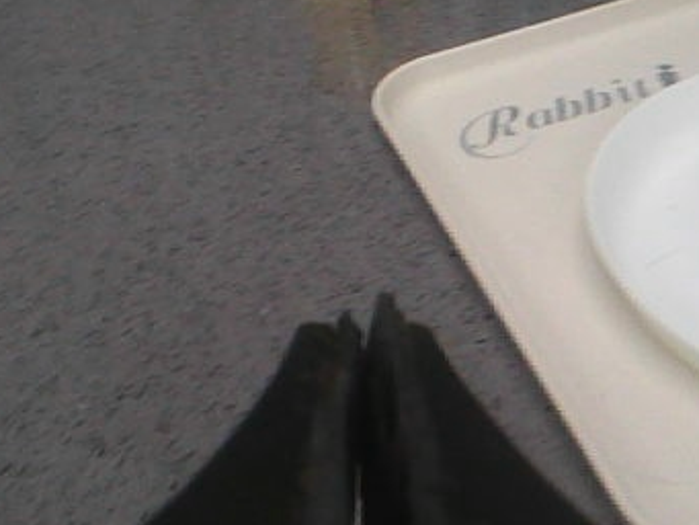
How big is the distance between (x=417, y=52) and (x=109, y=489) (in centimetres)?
25.5

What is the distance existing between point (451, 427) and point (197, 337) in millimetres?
259

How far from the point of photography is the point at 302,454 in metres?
0.09

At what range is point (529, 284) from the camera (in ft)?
1.11

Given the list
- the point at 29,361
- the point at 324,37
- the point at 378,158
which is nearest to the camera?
the point at 29,361

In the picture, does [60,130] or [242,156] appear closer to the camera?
[242,156]

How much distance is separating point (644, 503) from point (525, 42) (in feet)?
0.77

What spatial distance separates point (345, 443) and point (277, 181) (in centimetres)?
31.8

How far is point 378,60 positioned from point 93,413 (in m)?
0.22

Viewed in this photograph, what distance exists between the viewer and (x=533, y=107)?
41.4 centimetres

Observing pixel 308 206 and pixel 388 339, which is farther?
pixel 308 206

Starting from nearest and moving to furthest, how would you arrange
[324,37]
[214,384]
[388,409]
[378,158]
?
1. [388,409]
2. [214,384]
3. [378,158]
4. [324,37]

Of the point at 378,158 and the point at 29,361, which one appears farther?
the point at 378,158

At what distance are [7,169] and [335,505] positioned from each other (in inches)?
15.69

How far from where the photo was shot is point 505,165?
1.275ft

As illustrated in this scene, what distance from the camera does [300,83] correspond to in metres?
0.46

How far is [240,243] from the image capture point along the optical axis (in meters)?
0.38

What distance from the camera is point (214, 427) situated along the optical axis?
1.031 feet

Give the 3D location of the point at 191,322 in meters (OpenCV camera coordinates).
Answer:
(-0.054, 0.021, 0.352)

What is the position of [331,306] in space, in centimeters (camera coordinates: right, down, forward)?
(-0.6, 1.5, 34.7)

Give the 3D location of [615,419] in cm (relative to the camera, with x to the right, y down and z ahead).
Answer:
(7.6, 4.4, 29.2)

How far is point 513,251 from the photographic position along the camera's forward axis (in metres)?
0.35

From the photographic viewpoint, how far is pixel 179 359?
0.34 metres
